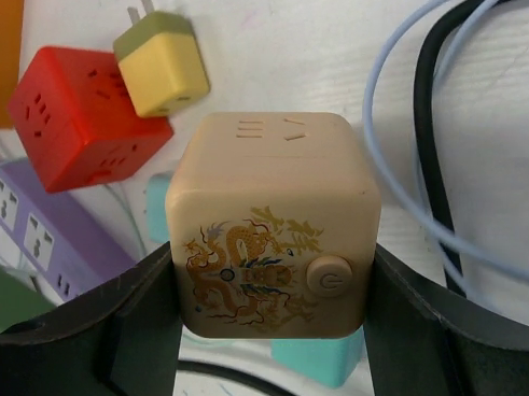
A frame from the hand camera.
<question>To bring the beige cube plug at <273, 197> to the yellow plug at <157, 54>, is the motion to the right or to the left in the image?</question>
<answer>left</answer>
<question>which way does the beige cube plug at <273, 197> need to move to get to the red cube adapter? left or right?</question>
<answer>left</answer>
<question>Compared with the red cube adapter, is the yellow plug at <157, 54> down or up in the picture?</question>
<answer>up</answer>
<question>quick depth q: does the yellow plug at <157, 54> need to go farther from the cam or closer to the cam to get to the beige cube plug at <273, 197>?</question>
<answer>closer</answer>
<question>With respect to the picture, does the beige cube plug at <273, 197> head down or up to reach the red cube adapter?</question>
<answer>up</answer>
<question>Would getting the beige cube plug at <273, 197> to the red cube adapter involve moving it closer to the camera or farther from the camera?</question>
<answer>farther</answer>
